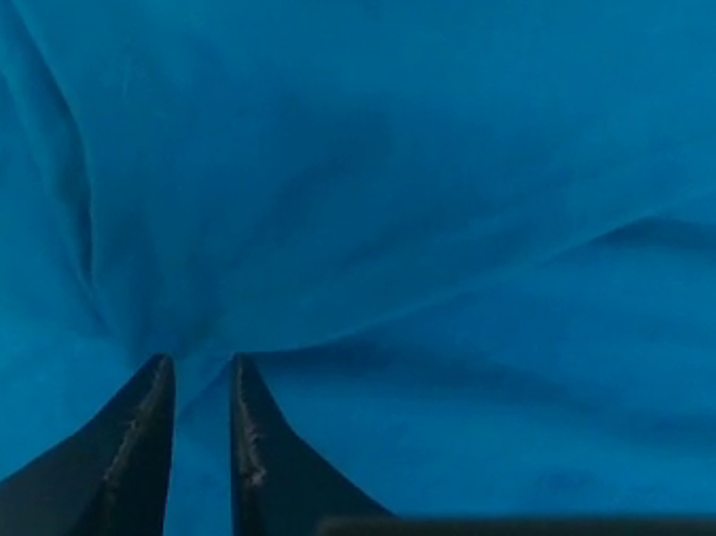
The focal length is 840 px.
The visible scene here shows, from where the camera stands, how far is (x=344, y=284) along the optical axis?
166 millimetres

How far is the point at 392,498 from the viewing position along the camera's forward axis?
19.1 centimetres

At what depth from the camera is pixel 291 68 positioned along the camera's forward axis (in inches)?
5.90

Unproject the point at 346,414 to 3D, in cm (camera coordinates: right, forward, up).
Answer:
(-0.3, 18.1, -3.1)

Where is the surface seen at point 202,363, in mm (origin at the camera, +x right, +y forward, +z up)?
(-31, 165, -19)

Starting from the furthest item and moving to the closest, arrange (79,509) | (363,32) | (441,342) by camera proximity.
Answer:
(441,342) > (363,32) > (79,509)

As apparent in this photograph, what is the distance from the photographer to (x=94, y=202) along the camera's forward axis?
0.478ft

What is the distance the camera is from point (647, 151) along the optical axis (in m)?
0.171

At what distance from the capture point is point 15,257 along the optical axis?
149 mm

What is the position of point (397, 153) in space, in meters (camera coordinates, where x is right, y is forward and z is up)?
(0.007, 0.160, 0.022)

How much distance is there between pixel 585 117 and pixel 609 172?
1.2 cm

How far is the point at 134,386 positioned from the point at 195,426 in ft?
0.169

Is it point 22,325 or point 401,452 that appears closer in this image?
point 22,325

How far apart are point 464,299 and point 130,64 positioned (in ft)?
0.273

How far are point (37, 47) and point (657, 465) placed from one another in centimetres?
16.3

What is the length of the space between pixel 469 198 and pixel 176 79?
2.38 inches

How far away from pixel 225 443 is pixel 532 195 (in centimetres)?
8.1

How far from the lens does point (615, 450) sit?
0.199 metres

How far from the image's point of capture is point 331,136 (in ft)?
0.514

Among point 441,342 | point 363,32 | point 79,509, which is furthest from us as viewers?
point 441,342

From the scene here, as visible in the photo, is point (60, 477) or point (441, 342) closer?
point (60, 477)

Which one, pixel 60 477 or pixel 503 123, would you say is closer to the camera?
pixel 60 477

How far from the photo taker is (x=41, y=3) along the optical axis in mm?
131
